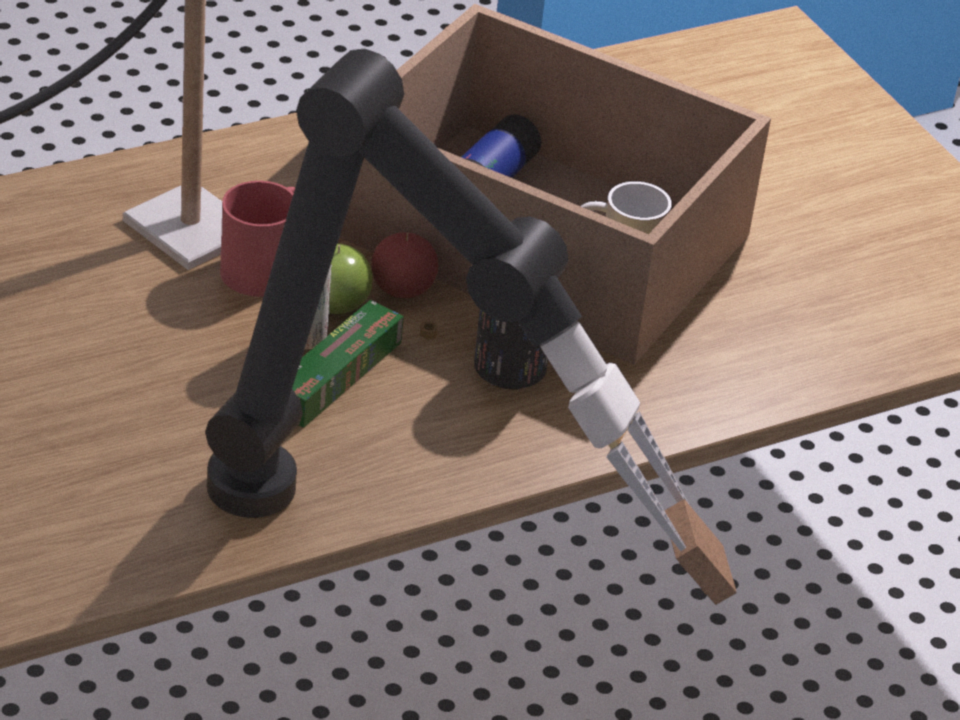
* **camera-to-box seen at x=345, y=357 distance:** 9.5 ft
* **viewer distance to the mug seen at x=252, y=233:** 9.7 ft
* **point x=684, y=239 camera depth:** 9.7 ft
* **depth to point x=574, y=297:** 9.8 ft
* **deeper of point x=608, y=37 and point x=571, y=145:** point x=608, y=37
